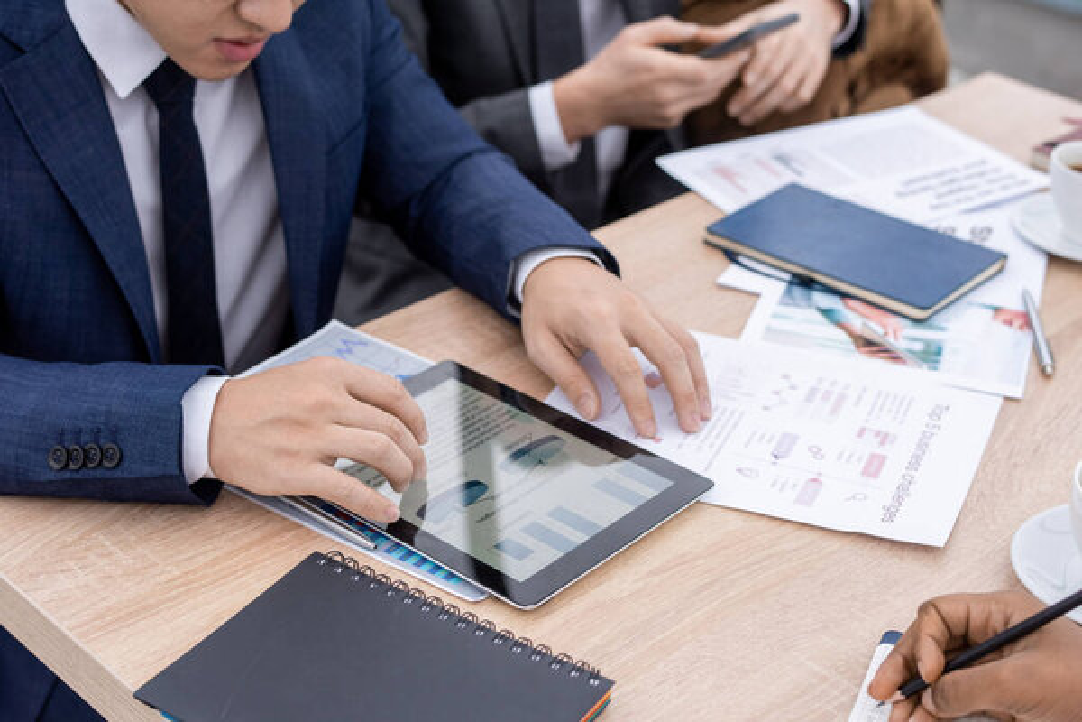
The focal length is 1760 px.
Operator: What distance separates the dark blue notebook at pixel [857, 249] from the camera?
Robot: 1.166 m
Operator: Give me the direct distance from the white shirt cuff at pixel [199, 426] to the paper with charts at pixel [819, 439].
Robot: 0.338 m
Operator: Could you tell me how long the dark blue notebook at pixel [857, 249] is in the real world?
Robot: 0.188 m
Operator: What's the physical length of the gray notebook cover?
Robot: 0.221 m
